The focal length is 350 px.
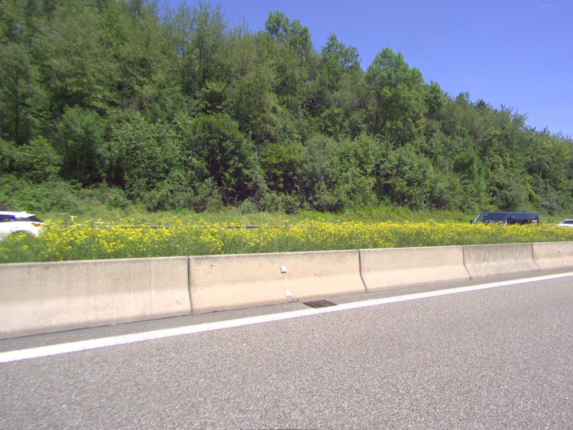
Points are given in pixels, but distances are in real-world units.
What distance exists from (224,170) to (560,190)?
233ft

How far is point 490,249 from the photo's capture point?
9.79m

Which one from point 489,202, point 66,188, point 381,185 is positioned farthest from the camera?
point 489,202

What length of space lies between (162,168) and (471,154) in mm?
48318

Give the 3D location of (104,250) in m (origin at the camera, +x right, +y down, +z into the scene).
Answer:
(-2.66, 0.50, 5.15)

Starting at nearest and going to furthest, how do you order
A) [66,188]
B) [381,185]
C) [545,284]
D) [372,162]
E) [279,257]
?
[279,257] → [545,284] → [66,188] → [372,162] → [381,185]

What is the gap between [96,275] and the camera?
4.78m

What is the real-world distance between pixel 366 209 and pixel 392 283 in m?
35.2

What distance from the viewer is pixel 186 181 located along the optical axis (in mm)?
34268

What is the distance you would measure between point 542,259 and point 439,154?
201ft

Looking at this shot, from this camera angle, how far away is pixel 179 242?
19.7ft

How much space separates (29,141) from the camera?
27947 millimetres

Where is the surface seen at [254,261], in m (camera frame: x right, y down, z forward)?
(-0.55, 0.77, 6.03)

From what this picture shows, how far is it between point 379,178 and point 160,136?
2632 centimetres

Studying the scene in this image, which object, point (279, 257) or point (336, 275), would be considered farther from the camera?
point (336, 275)

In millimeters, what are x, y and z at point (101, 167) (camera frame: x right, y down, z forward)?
(-16513, -4050, 31598)

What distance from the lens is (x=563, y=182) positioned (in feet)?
256

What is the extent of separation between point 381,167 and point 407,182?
11.9 ft

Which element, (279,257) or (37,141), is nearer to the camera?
(279,257)

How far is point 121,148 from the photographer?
1229 inches

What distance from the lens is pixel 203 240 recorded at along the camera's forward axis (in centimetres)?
580

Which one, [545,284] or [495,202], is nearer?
[545,284]

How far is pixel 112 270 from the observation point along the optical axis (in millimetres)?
4919
